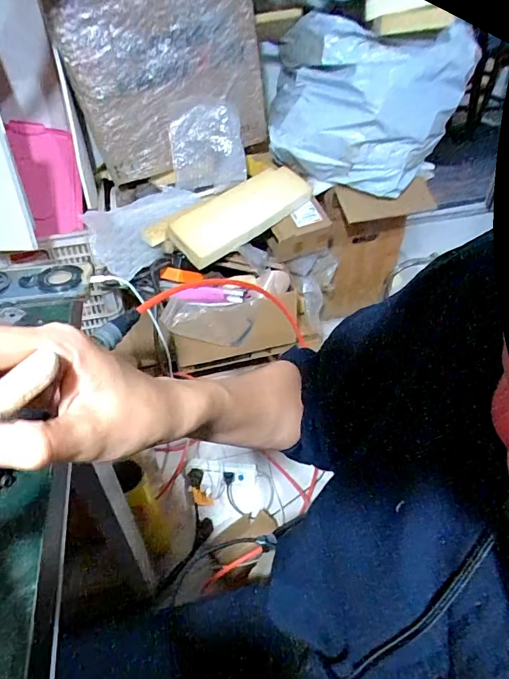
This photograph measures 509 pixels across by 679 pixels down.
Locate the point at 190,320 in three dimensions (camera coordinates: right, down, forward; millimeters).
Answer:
(-172, -49, 1156)

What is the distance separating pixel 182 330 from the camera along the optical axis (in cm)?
115.6

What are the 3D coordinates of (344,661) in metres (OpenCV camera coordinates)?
(0.074, 0.267, 0.353)

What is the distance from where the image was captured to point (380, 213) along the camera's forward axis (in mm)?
1368

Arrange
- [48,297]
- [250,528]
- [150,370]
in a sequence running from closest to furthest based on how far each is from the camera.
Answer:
1. [48,297]
2. [250,528]
3. [150,370]

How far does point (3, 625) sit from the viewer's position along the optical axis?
0.258 metres

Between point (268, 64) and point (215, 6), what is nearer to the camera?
point (215, 6)

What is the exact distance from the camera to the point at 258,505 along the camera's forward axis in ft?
3.649

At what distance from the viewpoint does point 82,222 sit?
3.957 ft

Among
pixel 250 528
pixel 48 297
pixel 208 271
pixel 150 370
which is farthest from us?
pixel 150 370

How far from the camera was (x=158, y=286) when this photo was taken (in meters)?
1.223

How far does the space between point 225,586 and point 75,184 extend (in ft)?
4.090

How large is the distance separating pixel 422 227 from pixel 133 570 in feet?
7.341

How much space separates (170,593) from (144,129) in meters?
1.300

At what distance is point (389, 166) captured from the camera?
4.289 feet

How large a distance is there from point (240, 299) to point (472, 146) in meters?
1.889

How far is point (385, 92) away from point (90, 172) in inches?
35.89

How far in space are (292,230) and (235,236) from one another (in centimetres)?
23.9

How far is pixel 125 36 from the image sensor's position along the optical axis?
126.5 centimetres

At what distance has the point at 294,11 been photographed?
1.275 metres

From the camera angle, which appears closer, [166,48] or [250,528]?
[250,528]

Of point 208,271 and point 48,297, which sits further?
point 208,271

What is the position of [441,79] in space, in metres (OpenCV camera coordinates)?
(0.497, -0.693, 1.225)
